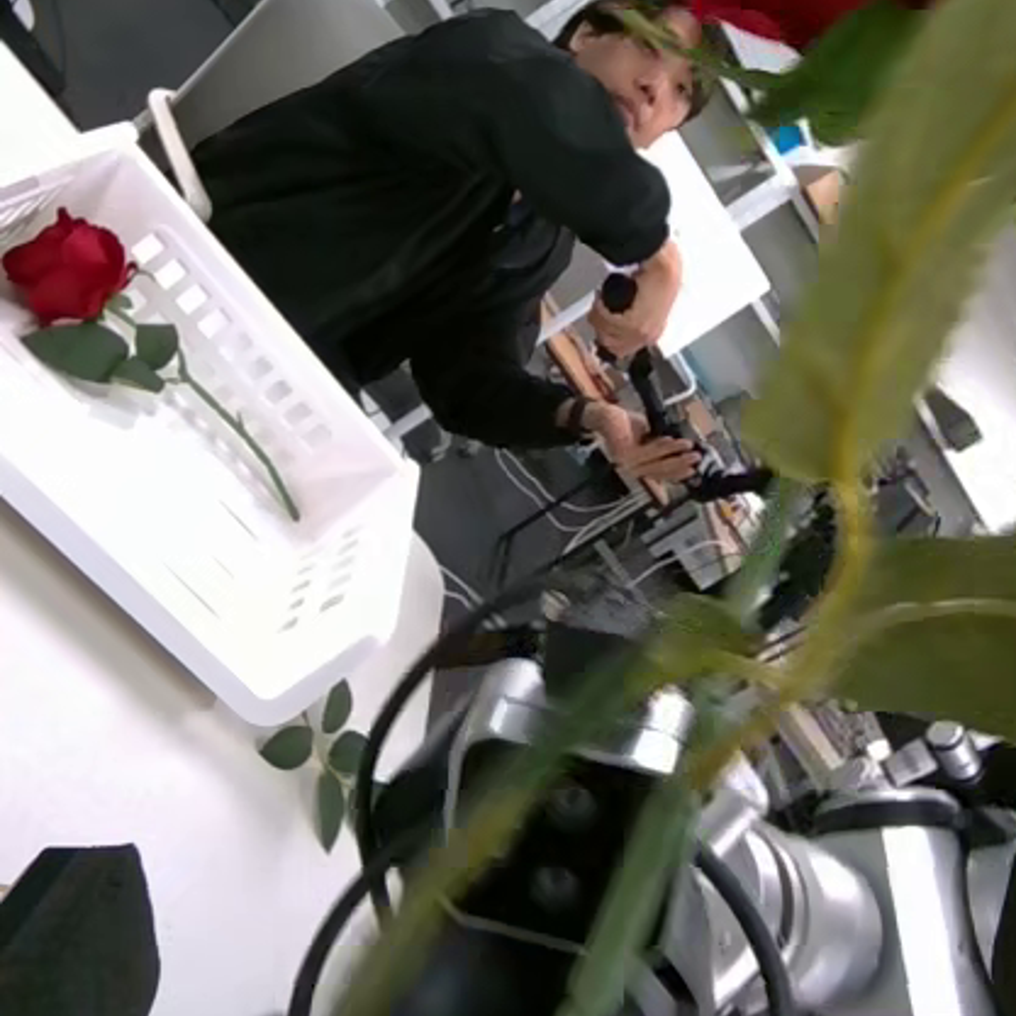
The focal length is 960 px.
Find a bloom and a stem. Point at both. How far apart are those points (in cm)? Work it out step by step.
Bloom: pixel (71, 266), depth: about 64.3 cm
Stem: pixel (183, 376), depth: about 77.0 cm
Offset across the image: about 7.5 cm
Depth offset = 77.0 - 64.3 = 12.7 cm
Straight-line distance = sqrt(offset across the image^2 + depth offset^2) = sqrt(7.5^2 + 12.7^2) = 14.7 cm
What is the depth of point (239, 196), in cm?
116.5
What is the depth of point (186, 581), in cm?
65.5
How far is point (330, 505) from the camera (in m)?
0.827
